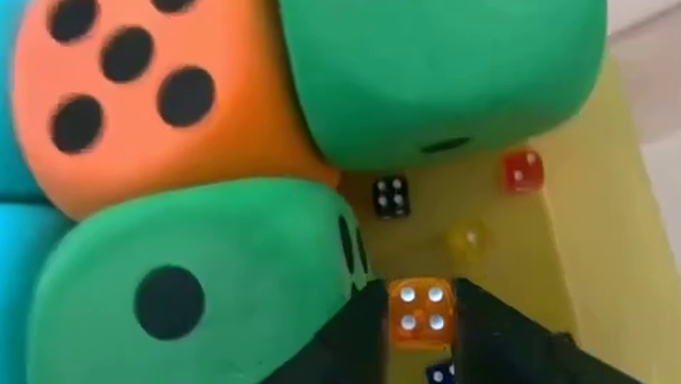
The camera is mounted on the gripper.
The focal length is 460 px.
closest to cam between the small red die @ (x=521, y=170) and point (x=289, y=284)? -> point (x=289, y=284)
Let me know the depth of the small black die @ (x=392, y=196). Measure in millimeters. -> 186
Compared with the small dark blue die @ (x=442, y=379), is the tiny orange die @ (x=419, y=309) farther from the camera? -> No.
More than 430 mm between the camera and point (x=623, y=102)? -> No.
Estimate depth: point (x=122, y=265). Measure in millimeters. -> 111
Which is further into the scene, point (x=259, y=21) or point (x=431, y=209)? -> point (x=431, y=209)
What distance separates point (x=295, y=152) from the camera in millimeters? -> 134
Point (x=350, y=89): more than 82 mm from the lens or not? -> Yes.
